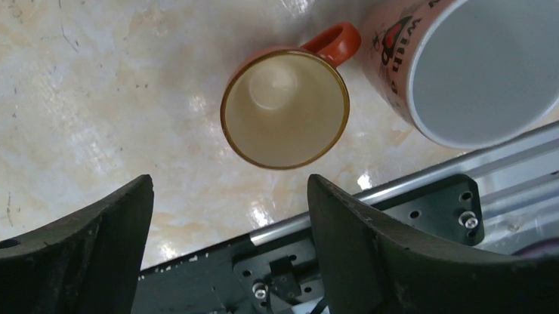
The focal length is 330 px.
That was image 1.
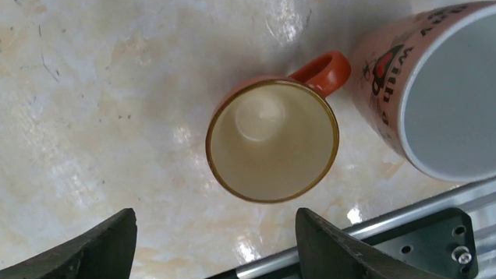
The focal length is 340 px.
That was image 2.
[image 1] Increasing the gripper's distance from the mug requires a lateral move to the left.
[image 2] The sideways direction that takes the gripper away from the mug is left.
